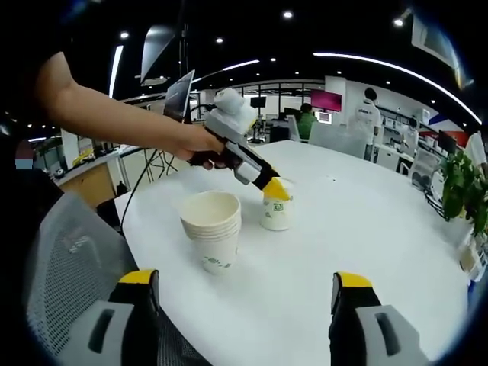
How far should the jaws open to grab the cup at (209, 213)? 6.0 cm
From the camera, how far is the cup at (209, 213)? 21.1 cm
